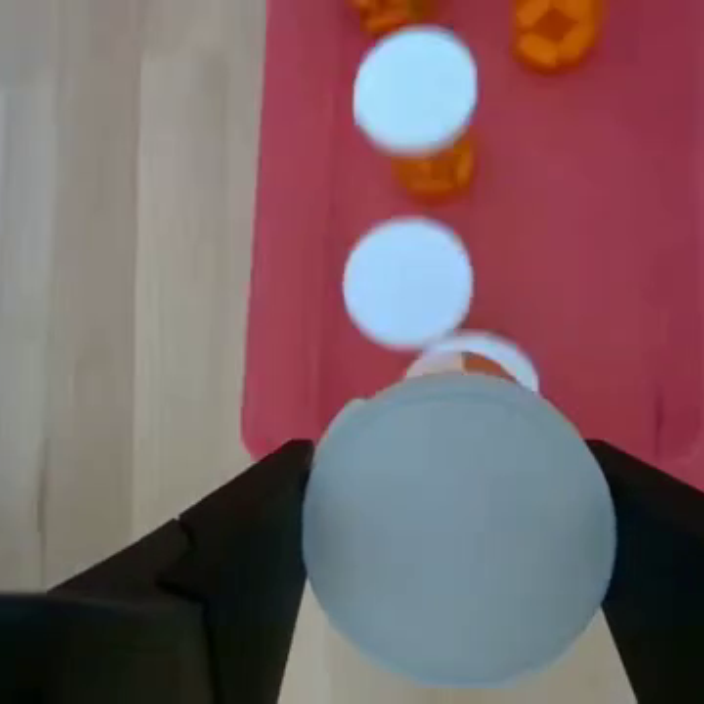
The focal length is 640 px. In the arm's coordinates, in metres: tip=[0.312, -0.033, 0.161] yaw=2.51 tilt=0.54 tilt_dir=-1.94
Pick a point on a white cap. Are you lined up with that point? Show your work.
White cap: pixel (413, 100)
Where the gripper would land: (423, 468)
Error right in the picture: about -0.008 m
Error up in the picture: about 0.130 m
Picture right, in the arm's axes = (cos(yaw), sin(yaw)) = (cos(2.51), sin(2.51)) = (-0.807, 0.590)
Picture up, in the arm's axes = (-sin(yaw), cos(yaw)) = (-0.590, -0.807)
Move = error right * picture right + error up * picture up = -0.008 * (-0.807, 0.590) + 0.130 * (-0.590, -0.807) = (-0.070, -0.110) m
New position = tip + move = (0.312, -0.033) + (-0.070, -0.110) = (0.242, -0.143) m
Length of the move = sqrt((-0.070)^2 + (-0.110)^2) = 0.130 m
Lined up (within 0.02 m)? 0.130 >= 0.02, so no
